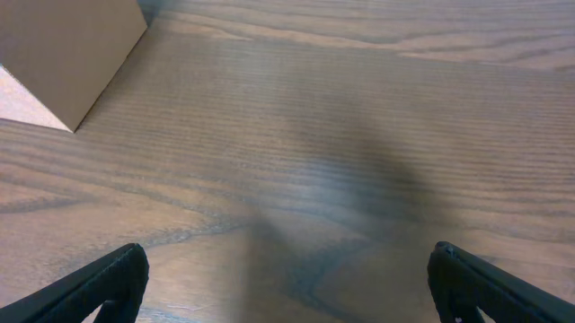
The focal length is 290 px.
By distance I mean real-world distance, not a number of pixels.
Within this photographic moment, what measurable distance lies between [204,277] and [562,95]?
1.062 ft

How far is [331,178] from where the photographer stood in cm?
20.8

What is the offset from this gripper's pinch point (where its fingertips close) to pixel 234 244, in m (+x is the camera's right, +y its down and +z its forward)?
(-0.032, 0.019, 0.090)

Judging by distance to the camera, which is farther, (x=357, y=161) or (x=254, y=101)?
(x=254, y=101)

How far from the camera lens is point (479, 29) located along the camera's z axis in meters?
0.294

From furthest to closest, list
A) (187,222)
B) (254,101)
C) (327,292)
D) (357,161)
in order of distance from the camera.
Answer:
(254,101) → (357,161) → (187,222) → (327,292)

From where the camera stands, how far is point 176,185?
0.204 m

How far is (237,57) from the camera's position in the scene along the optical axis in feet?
0.882

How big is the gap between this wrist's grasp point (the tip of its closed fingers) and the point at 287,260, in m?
0.090

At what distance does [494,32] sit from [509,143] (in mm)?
138

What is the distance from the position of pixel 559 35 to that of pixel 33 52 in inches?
17.68

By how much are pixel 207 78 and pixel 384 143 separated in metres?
0.159

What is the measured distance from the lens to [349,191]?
0.667ft

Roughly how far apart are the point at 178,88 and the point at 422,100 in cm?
20.8

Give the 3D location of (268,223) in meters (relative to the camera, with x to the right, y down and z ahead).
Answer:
(-0.011, 0.042, 0.191)

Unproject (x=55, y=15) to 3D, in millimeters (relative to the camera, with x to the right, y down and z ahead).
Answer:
(-151, -95, 190)

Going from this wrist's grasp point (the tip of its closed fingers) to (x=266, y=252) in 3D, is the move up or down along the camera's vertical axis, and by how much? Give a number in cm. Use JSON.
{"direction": "down", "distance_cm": 2.3}

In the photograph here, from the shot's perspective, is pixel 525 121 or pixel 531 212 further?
pixel 525 121

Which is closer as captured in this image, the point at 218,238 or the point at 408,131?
the point at 218,238

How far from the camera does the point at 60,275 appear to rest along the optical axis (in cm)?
17.4

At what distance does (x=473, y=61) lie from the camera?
270 millimetres

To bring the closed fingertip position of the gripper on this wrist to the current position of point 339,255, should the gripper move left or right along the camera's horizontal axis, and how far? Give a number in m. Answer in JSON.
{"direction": "right", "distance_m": 0.034}

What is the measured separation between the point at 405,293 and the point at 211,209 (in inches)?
5.18

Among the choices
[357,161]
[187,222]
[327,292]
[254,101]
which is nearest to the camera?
[327,292]

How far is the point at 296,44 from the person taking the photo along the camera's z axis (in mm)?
279

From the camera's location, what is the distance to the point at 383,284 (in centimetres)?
17.4

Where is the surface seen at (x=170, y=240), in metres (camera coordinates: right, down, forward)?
(-0.073, 0.051, 0.186)
